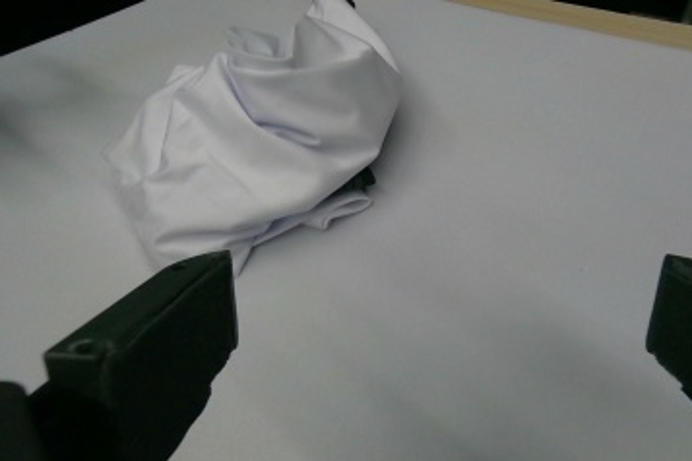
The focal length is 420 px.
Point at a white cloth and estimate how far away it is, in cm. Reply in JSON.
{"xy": [258, 130], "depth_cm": 22.1}
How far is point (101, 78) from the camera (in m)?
0.392
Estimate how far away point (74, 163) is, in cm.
30.6
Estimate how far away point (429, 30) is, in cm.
39.1
